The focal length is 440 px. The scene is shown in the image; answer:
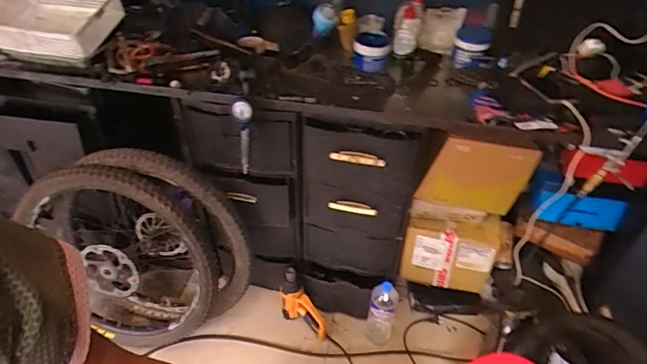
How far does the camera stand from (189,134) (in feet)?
4.111

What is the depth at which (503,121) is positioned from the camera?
3.489 ft

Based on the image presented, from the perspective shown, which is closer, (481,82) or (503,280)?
(481,82)

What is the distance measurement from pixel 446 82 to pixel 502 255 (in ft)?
1.881

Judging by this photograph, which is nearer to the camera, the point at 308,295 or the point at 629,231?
the point at 629,231

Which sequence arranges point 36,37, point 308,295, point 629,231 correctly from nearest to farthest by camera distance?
point 36,37
point 629,231
point 308,295

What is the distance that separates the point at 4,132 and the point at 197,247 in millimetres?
736

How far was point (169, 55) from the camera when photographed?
112.8cm

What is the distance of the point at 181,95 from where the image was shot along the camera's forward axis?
1.145 metres

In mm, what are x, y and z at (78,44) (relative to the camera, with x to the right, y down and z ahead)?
(-624, -350, 1094)

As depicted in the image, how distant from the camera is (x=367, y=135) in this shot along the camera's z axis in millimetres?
1134

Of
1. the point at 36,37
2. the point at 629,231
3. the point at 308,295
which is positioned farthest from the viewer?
the point at 308,295

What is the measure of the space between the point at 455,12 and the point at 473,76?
0.616ft

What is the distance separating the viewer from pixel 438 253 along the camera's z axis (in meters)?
1.410

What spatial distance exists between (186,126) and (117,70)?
0.763 ft

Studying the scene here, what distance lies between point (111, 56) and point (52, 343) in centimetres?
110.2

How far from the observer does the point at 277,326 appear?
157.7 centimetres

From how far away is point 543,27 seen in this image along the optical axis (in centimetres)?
119.4

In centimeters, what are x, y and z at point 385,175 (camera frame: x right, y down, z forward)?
(16.9, -1.7, 120.2)

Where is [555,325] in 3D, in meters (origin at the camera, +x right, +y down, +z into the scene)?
(0.605, 0.376, 1.152)

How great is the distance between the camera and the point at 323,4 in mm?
1300

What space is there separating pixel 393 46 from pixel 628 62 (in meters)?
0.609

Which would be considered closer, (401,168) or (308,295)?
(401,168)
